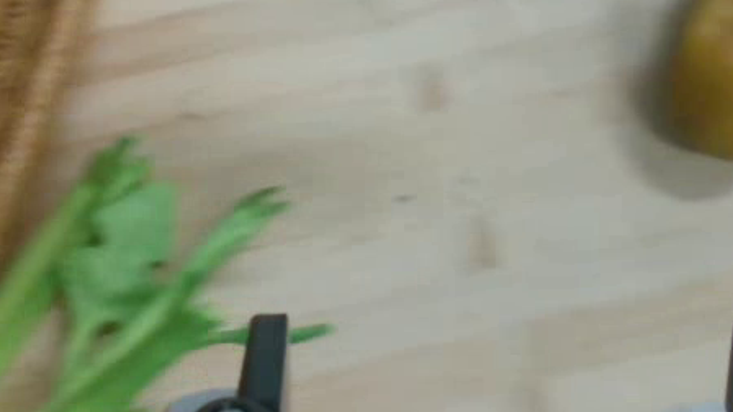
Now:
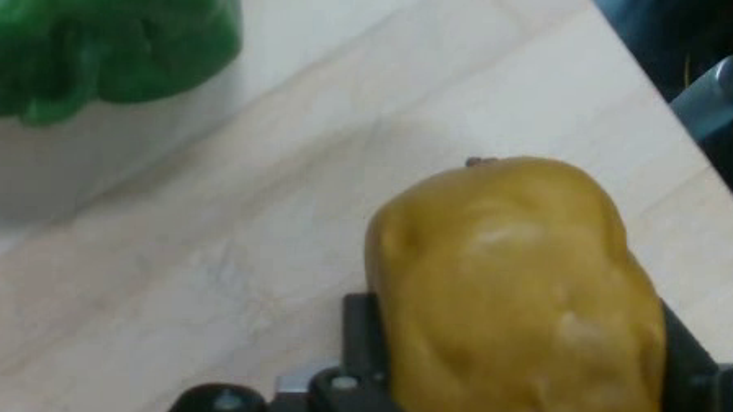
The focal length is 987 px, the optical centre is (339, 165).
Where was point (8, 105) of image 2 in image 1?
out of view
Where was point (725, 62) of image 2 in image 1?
out of view
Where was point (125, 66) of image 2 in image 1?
out of view
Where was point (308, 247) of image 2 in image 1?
out of view
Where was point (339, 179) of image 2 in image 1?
out of view
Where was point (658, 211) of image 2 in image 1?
out of view
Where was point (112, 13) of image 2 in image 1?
out of view
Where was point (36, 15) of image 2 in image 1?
out of view
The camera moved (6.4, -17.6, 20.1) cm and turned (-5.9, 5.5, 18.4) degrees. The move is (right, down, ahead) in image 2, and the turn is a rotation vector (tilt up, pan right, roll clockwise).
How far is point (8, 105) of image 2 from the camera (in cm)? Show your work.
Match in image 1: out of view, so can't triangulate
Estimated depth ≈ 20.5 cm
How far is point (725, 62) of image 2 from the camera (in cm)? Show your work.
Match in image 1: out of view, so can't triangulate
Estimated depth ≈ 57.2 cm
